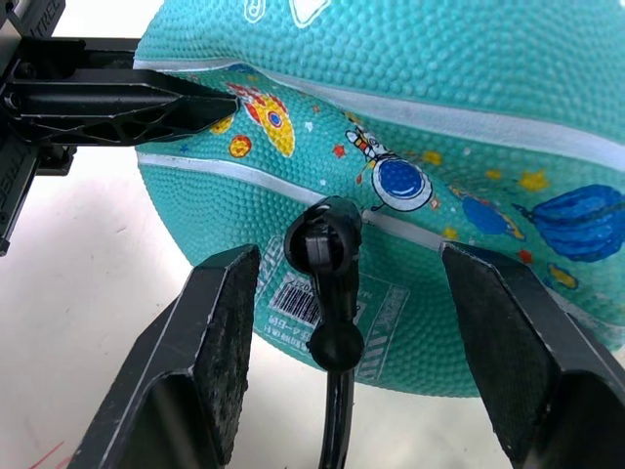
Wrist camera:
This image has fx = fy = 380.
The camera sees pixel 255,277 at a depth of 0.111 m.
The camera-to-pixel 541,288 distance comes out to 0.073 m.
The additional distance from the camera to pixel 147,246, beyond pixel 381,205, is 0.130 m.
